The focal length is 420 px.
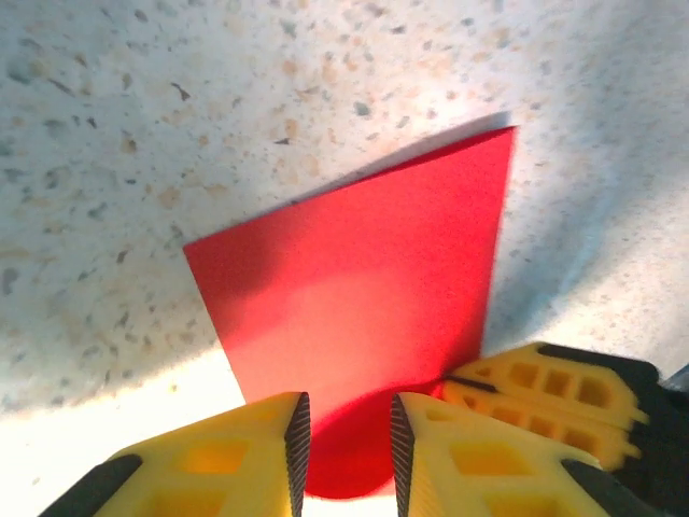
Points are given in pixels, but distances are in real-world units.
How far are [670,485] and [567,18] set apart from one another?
0.433ft

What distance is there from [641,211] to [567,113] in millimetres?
107

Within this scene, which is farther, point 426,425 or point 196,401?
point 196,401

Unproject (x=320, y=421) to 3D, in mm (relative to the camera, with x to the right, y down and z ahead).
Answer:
(-8, 53, 137)

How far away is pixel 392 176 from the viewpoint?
0.105 meters

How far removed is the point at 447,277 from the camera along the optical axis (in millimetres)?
138

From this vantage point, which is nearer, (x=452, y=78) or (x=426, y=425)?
(x=426, y=425)

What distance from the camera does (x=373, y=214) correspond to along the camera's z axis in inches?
4.23

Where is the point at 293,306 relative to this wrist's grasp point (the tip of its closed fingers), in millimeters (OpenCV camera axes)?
(-14, -22, 14)

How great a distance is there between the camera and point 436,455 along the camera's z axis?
63 mm

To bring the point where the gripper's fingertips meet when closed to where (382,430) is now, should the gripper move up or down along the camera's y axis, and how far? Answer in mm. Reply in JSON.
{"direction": "down", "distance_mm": 30}

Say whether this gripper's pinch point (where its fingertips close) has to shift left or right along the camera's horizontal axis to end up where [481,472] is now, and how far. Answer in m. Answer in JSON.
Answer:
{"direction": "right", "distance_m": 0.022}

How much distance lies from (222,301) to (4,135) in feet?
0.161

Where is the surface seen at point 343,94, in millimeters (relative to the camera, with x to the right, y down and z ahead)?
(0, -35, 89)

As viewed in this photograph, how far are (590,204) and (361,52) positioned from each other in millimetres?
133

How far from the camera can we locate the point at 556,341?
0.224m

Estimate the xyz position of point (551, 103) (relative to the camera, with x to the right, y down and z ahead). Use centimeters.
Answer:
(6.4, -4.8, 12.9)

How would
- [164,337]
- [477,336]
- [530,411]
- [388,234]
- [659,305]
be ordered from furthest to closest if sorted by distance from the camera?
1. [659,305]
2. [477,336]
3. [530,411]
4. [388,234]
5. [164,337]

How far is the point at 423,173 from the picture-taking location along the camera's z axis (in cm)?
11.0

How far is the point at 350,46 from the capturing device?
0.084 meters

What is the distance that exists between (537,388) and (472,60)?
4.38 inches

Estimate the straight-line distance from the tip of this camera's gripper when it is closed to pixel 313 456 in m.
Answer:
0.057

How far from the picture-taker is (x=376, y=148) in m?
0.100

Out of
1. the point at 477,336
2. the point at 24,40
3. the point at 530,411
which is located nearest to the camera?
the point at 24,40

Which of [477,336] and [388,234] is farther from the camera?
[477,336]

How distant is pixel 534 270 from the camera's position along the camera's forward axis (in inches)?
6.80

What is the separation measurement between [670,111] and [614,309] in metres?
0.126
